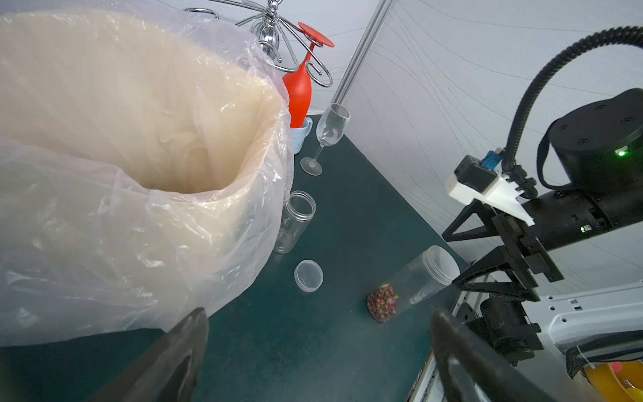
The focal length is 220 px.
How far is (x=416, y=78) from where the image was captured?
72.8 centimetres

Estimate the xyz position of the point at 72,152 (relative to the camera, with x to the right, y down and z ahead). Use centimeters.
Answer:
(-24.6, -3.8, 22.5)

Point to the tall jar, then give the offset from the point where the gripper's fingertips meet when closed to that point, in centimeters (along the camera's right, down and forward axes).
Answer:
(414, 282), offset (15.6, 8.3, 26.9)

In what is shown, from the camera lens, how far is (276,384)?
308mm

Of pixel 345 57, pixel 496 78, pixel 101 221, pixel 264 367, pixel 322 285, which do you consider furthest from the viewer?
pixel 345 57

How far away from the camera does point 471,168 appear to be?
0.818 feet

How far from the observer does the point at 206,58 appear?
9.12 inches

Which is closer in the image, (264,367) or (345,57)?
(264,367)

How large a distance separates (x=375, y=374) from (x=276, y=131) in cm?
39.3

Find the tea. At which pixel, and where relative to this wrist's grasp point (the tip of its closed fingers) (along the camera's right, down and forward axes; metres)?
(382, 302), offset (0.119, 0.137, 0.320)

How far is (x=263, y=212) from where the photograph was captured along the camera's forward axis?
0.17 m

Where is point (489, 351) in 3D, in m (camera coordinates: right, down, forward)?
(0.053, 0.046, 0.069)

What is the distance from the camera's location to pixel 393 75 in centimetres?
77.6

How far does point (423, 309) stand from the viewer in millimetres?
500

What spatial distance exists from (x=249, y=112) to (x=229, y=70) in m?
0.04

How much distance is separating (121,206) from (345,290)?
405mm

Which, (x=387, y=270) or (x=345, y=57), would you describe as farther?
(x=345, y=57)

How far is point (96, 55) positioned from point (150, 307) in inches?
9.29

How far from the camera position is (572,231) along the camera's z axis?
23.8 centimetres
